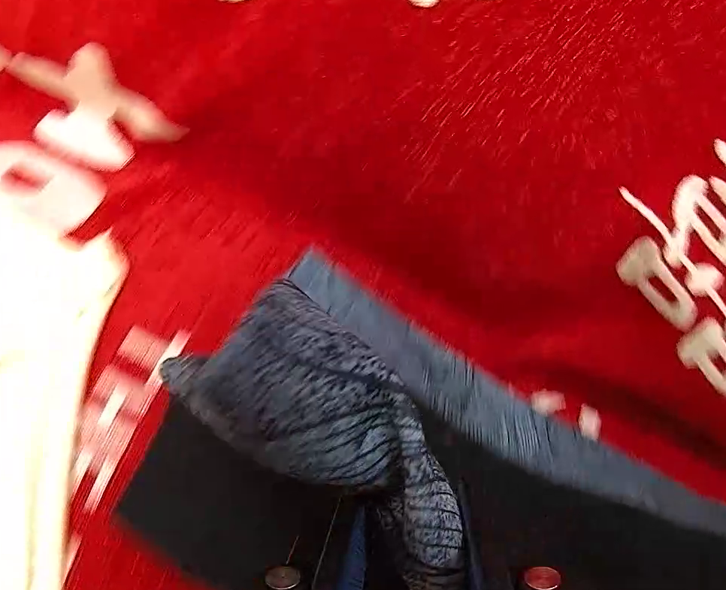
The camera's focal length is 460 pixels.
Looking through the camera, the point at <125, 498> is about 7 in away.
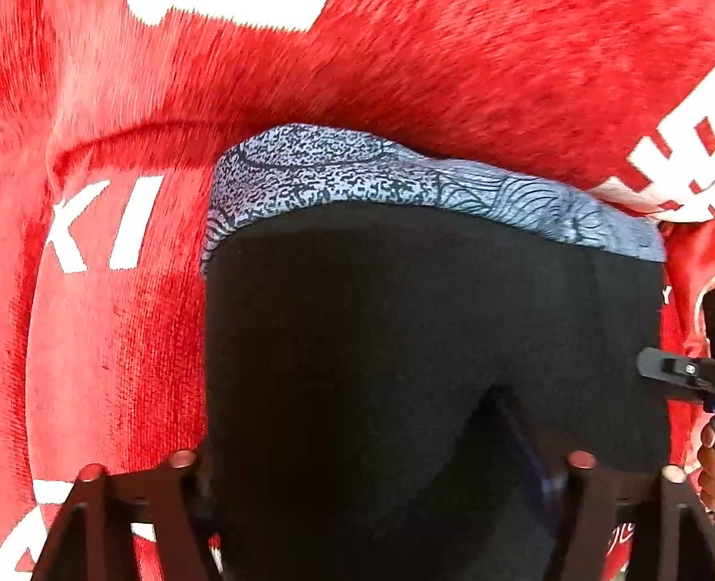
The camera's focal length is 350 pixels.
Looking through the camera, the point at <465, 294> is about 5 in away.
